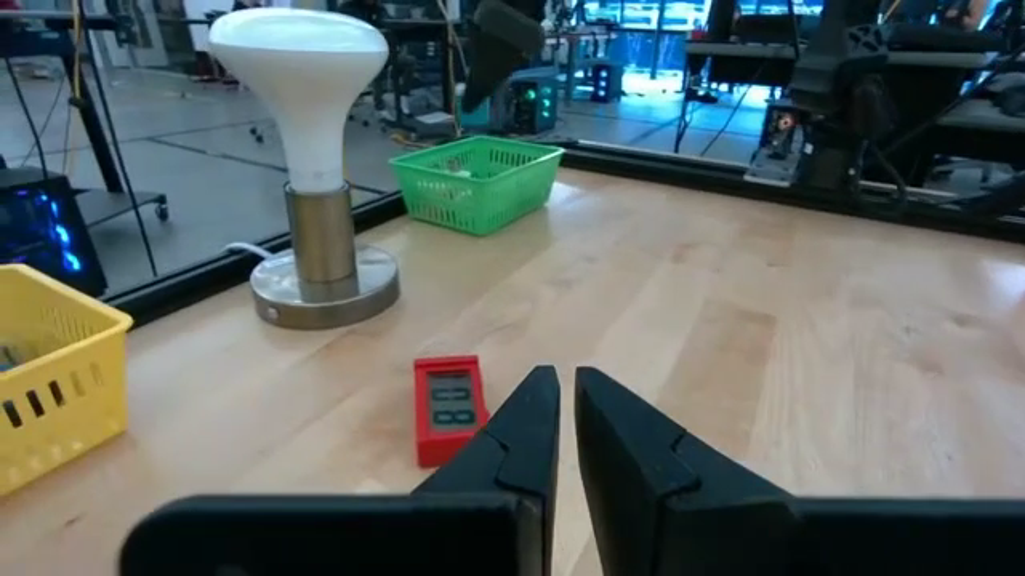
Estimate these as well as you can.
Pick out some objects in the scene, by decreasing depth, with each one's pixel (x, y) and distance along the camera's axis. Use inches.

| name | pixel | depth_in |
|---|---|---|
| black computer tower | [607, 76] | 178.5 |
| black computer tower | [532, 103] | 164.0 |
| black computer tower | [42, 226] | 72.6 |
| green plastic basket | [478, 184] | 17.3 |
| white lamp | [309, 68] | 10.4 |
| red digital multimeter | [449, 399] | 9.9 |
| yellow plastic basket | [63, 396] | 8.2 |

